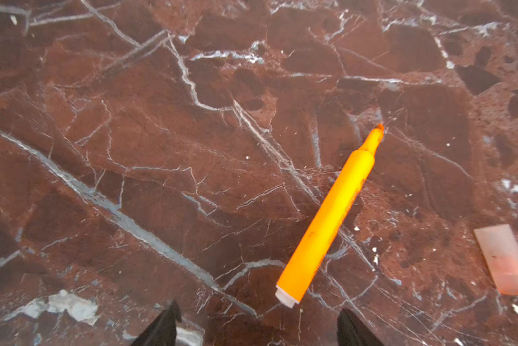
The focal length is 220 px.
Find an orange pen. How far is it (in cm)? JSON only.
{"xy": [296, 278], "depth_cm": 12.2}
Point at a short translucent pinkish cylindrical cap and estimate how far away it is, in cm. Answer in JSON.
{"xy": [506, 262], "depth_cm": 12.6}
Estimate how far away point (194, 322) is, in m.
0.130
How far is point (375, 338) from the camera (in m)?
0.075
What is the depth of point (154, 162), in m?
0.151
